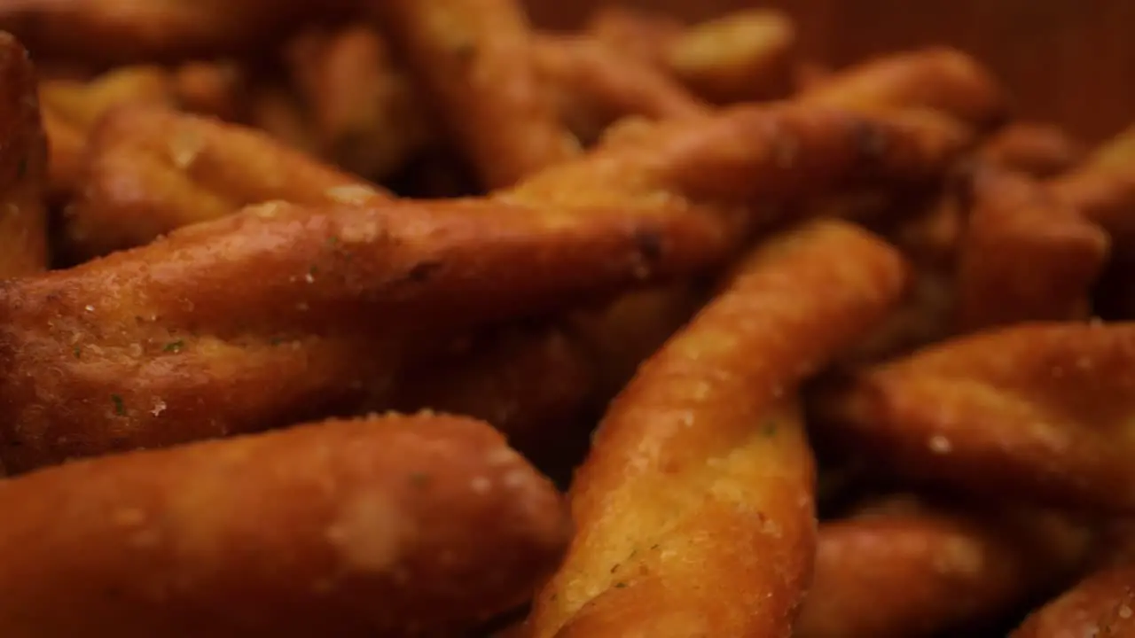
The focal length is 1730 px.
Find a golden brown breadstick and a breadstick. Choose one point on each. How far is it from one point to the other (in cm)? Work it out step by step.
Golden brown breadstick: at (750, 158), depth ≈ 13.6 cm
Breadstick: at (717, 455), depth ≈ 11.9 cm
Offset across the image ≈ 2.2 cm
Depth offset = 13.6 − 11.9 = 1.7 cm
Straight-line distance = √(offset across the image² + depth offset²) = √(2.2² + 1.7²) = 2.8 cm
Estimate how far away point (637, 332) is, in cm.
13.4
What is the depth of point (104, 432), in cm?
10.7
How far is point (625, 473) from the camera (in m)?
0.115
